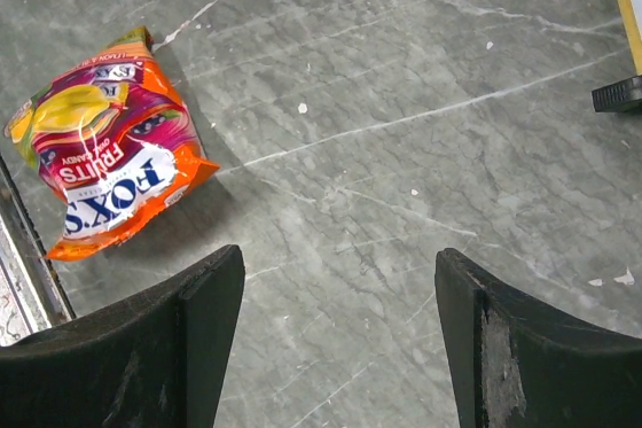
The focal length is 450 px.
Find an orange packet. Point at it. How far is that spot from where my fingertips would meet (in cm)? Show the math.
Where the fingertips would meet: pixel (346, 252), depth: about 14.9 cm
Orange packet: pixel (107, 134), depth: about 30.0 cm
Forward = object depth - fingertip depth = 30.0 - 14.9 = 15.1 cm
Right of the fingertips: about -16.4 cm
Down from the fingertips: about -6.1 cm
Total distance = sqrt(forward^2 + right^2 + down^2) = sqrt(15.1^2 + (-16.4)^2 + (-6.1)^2) = 23.1 cm
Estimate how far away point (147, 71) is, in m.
0.32
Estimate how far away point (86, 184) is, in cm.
29.3
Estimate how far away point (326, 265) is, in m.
0.29
